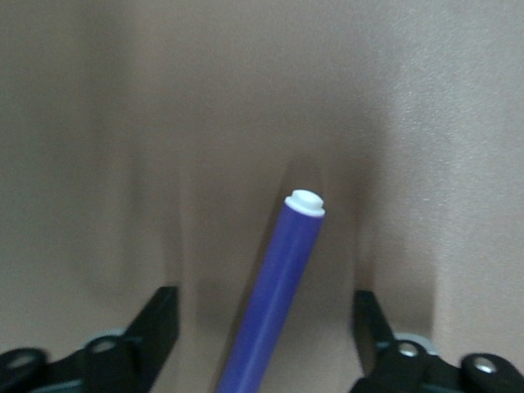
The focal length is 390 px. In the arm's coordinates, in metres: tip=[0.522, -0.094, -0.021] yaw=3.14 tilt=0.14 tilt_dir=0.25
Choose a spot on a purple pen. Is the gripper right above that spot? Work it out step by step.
Purple pen: at (277, 300)
Spot straight below the gripper: (265, 304)
Offset right in the picture ≈ 0.010 m
Offset up in the picture ≈ 0.015 m
Picture right, in the arm's axes = (cos(yaw), sin(yaw)) = (cos(3.14), sin(3.14)) = (-1.000, 0.002)
Picture up, in the arm's axes = (-sin(yaw), cos(yaw)) = (-0.002, -1.000)
Move = offset right × picture right + offset up × picture up = 0.010 × (-1.000, 0.002) + 0.015 × (-0.002, -1.000) = (-0.010, -0.015) m
Goal = tip + move = (0.522, -0.094) + (-0.010, -0.015) = (0.512, -0.109) m
Length of the move = √((-0.010)² + (-0.015)²) = 0.018 m
Lined up (within 0.02 m)? 0.018 < 0.02, so yes
